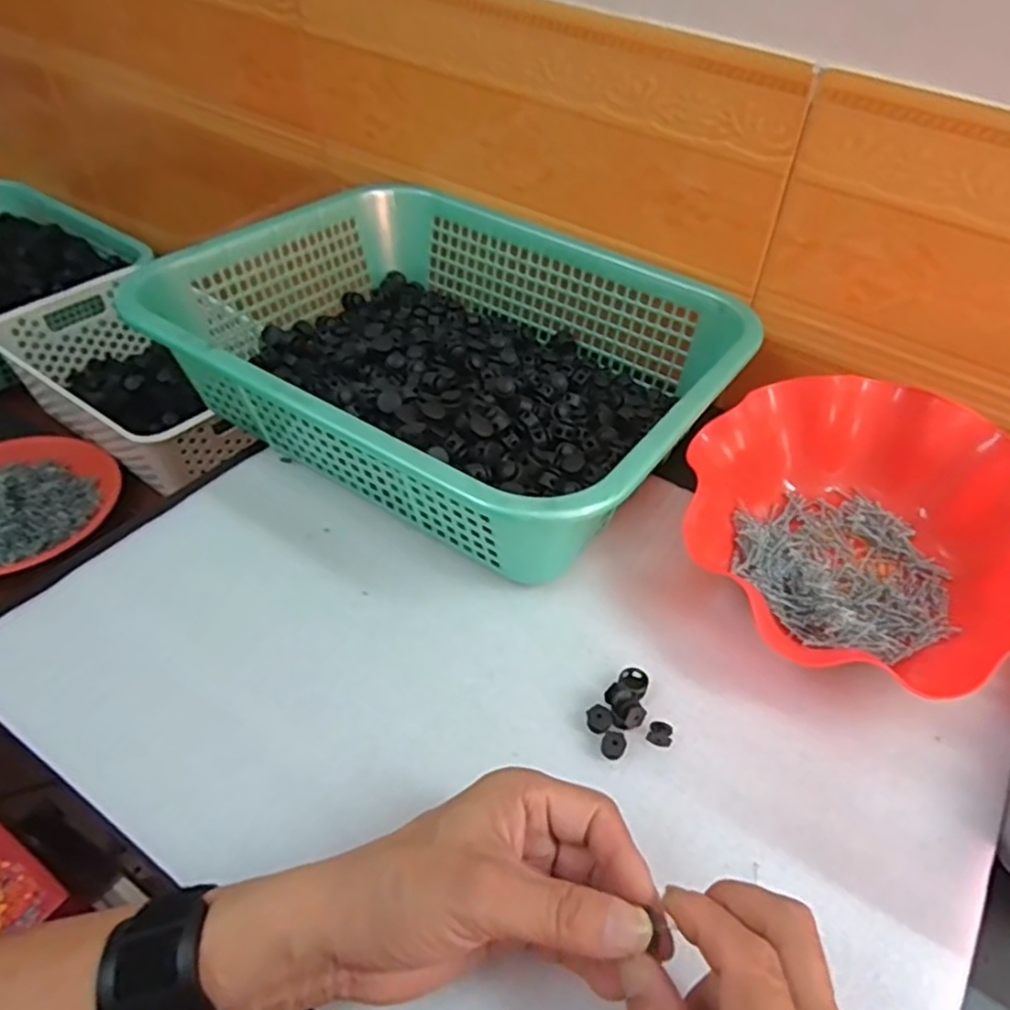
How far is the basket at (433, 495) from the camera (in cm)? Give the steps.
Opposite edges: (153, 260), (616, 512)
Real size ~ 39.2 cm
Size in pixels = sqrt((616 - 153)**2 + (512 - 260)**2) = 527 px
Focal length ~ 700 px
Depth = focal length * real size / size in pixels = 700 * 39.2 / 527 = 52.1 cm
